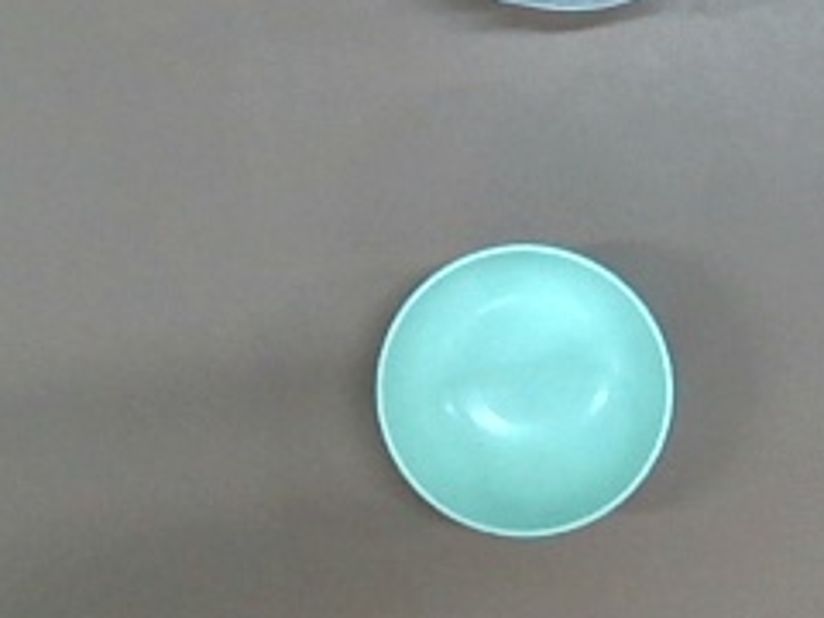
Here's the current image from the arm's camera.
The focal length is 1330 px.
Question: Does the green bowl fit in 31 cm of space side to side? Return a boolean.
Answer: True

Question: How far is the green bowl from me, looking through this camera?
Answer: Around 63.8 cm.

